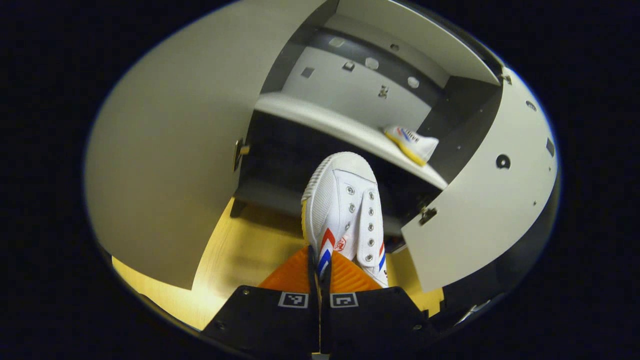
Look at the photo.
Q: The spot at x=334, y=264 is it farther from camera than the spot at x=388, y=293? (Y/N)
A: Y.
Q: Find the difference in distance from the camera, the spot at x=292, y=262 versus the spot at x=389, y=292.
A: 4.9 centimeters.
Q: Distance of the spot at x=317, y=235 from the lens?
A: 13.5 centimeters.
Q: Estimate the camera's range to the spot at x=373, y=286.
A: 8.0 centimeters.
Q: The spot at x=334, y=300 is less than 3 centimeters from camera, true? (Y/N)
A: N.
